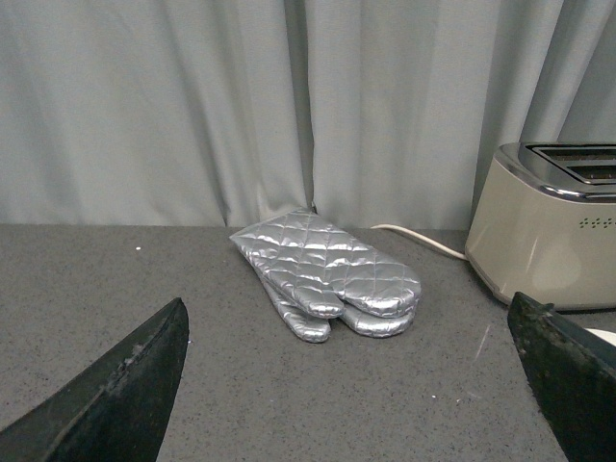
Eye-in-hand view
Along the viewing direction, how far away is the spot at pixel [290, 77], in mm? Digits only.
527
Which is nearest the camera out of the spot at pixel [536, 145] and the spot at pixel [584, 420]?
spot at pixel [584, 420]
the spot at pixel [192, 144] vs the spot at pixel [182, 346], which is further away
spot at pixel [192, 144]
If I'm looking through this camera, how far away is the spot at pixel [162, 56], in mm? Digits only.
513
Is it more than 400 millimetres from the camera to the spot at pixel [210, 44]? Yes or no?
Yes.
